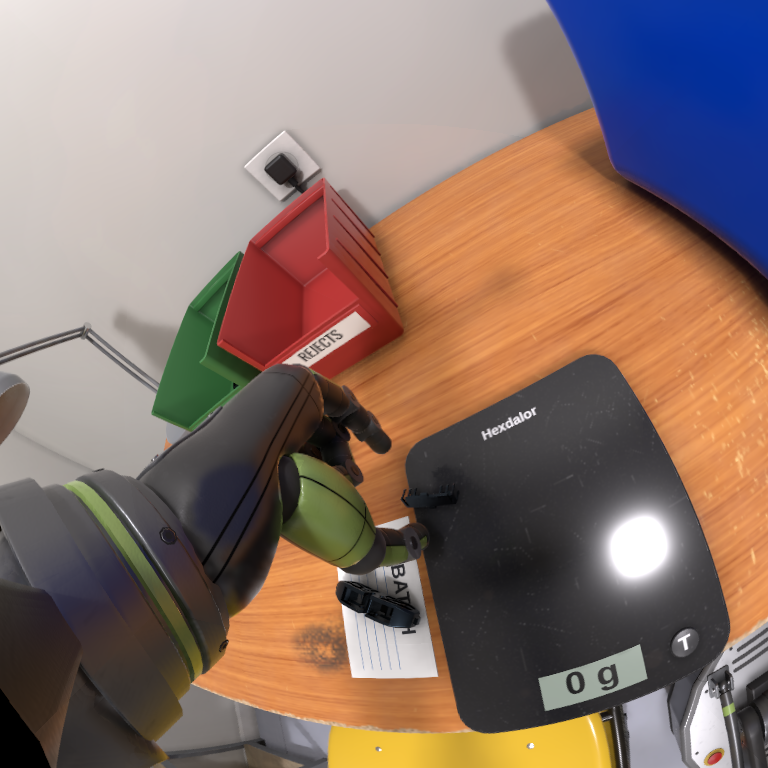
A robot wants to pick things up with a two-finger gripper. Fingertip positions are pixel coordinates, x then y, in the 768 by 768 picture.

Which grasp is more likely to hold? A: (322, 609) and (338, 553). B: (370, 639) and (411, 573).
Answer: B

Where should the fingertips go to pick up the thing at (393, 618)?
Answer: [[371, 626], [386, 579]]

